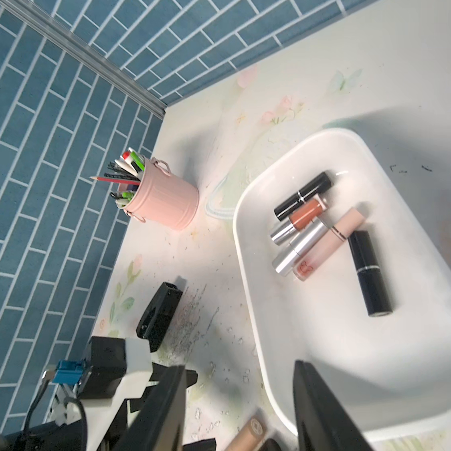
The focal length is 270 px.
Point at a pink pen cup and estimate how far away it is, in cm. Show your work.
Pixel: (165, 200)
Edges: (139, 185), (196, 211)
Size in pixels = √((196 - 139)² + (211 - 185)²) = 63 px
Actual size ≈ 11.5 cm
Depth = focal length × actual size / size in pixels = 270 × 11.5 / 63 = 49.3 cm
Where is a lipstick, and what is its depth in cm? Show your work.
Pixel: (294, 224)
Edges: (272, 240), (322, 201)
Size in pixels = √((322 - 272)² + (240 - 201)²) = 63 px
Actual size ≈ 7.4 cm
Depth = focal length × actual size / size in pixels = 270 × 7.4 / 63 = 31.7 cm
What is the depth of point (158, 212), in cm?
47.7
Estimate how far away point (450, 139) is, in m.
0.26
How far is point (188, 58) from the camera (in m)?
0.63
